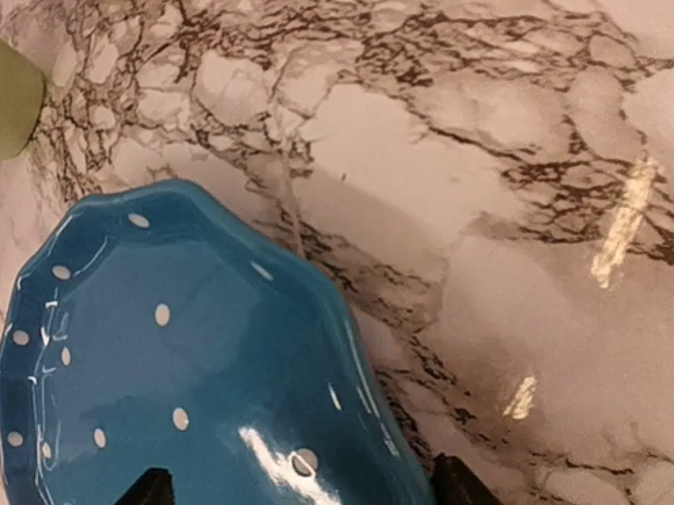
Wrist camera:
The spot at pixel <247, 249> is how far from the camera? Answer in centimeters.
10.7
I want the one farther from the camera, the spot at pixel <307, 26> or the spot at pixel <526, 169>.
spot at pixel <307, 26>
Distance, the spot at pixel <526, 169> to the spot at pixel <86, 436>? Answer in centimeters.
17.3
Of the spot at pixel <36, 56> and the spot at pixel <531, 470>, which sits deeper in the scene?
spot at pixel <36, 56>
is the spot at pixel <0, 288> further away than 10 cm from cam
Yes.
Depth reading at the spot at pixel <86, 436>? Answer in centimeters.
15.2
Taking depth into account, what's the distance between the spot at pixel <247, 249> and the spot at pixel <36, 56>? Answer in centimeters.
24.3
